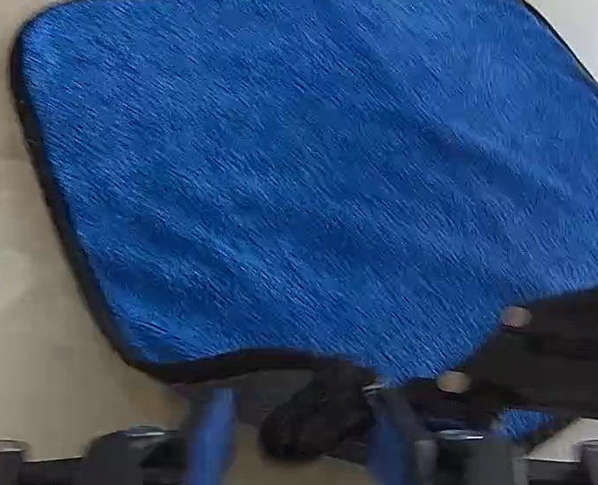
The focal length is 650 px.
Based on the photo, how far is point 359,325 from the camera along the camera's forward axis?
24.6 cm

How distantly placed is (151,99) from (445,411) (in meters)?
0.180

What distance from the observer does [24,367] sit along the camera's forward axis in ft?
0.644

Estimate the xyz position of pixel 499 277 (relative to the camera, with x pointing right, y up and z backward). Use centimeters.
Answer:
(9.1, -1.6, -28.4)

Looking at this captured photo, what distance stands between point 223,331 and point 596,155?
0.886ft

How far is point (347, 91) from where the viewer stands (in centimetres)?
32.3

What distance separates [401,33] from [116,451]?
1.087ft

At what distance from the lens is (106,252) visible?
0.229m

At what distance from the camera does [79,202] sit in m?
0.237

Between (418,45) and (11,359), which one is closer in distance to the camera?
(11,359)

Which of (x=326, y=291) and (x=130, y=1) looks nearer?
(x=326, y=291)

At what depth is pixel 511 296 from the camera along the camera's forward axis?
11.05 inches

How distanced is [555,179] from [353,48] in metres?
0.133

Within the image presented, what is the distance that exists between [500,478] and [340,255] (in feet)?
0.587

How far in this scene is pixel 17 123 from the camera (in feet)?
0.819

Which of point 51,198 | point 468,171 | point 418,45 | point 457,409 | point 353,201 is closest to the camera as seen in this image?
point 457,409

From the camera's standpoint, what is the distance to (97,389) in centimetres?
20.1

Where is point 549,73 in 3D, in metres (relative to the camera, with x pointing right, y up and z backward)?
(0.169, 0.115, -0.408)

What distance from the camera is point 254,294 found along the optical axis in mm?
239

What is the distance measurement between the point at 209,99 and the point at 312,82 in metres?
0.058

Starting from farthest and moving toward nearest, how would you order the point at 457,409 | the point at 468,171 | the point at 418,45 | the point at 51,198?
the point at 418,45, the point at 468,171, the point at 51,198, the point at 457,409

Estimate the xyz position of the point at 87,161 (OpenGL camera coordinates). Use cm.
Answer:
(-8.4, 3.2, -24.8)

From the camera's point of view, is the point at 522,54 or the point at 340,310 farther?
the point at 522,54
